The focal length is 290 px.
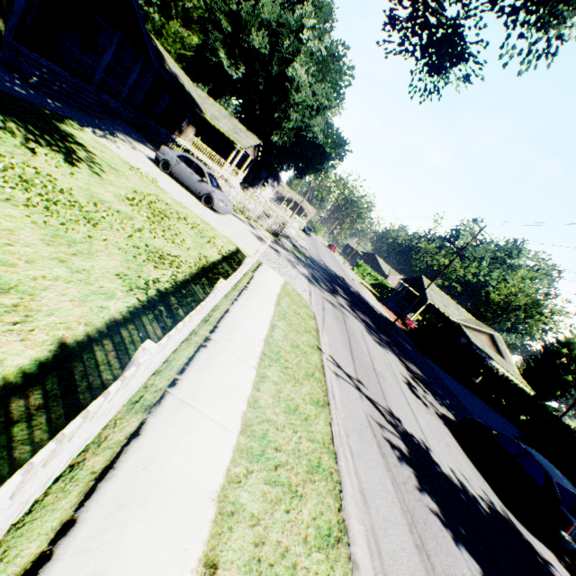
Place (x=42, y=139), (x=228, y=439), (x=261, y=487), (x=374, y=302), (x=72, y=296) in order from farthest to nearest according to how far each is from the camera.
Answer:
(x=374, y=302), (x=42, y=139), (x=72, y=296), (x=228, y=439), (x=261, y=487)

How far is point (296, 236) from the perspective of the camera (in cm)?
3916

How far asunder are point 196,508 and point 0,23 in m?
9.24

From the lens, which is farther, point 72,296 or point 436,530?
point 436,530

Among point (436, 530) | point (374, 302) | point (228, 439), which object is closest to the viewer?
point (228, 439)

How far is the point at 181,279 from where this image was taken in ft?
23.0

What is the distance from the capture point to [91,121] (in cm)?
1450

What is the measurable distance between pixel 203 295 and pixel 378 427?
18.5 ft

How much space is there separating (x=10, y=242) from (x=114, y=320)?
1.93 meters

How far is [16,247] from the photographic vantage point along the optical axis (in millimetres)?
4363

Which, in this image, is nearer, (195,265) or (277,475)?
(277,475)

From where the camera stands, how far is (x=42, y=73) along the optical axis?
44.5 feet

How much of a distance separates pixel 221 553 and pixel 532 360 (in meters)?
82.3

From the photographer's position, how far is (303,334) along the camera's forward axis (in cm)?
923

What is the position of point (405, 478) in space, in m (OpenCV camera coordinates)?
(2.58, 4.18, 6.32)

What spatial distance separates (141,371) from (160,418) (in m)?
1.15

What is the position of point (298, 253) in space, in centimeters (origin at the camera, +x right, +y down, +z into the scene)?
(91, -303, 2522)

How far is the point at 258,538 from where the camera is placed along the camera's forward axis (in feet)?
10.1

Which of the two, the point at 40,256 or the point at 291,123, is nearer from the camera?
the point at 40,256

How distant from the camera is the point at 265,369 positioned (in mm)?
5961

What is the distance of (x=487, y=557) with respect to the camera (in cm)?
588

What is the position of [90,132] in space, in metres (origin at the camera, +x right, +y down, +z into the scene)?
(-8.69, -6.83, 12.66)

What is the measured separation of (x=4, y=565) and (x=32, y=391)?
4.84 ft
